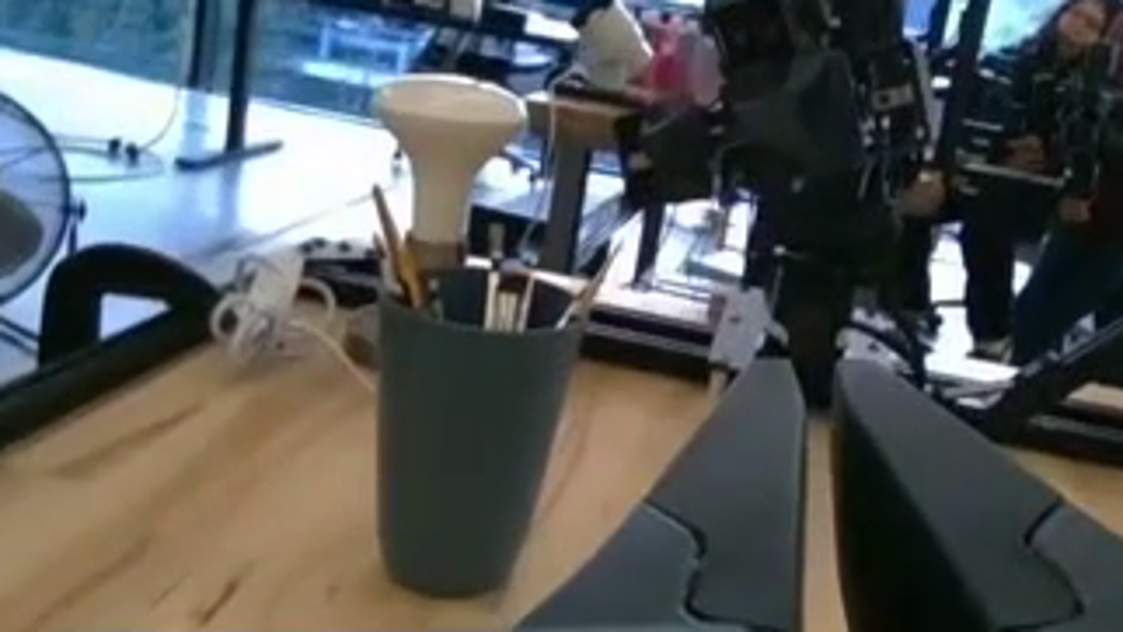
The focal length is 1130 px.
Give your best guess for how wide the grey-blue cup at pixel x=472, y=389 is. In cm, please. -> 7.0 cm
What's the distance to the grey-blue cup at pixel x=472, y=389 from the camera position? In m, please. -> 0.435 m
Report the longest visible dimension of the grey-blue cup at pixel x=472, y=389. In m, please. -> 0.136 m
